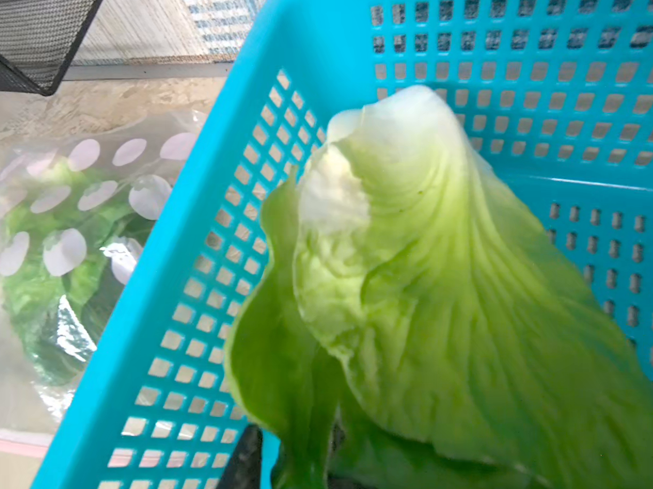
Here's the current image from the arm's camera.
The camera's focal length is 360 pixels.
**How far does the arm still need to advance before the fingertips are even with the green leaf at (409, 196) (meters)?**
0.058 meters.

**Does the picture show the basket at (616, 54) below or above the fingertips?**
In the picture, the basket at (616, 54) is above the fingertips.

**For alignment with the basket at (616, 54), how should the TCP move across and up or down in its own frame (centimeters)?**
You'd move 13.2 centimeters to the right and 8.8 centimeters up.

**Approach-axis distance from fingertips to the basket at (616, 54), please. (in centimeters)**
Estimated 10.6 centimeters.

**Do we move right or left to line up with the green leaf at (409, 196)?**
Right, no doubt.

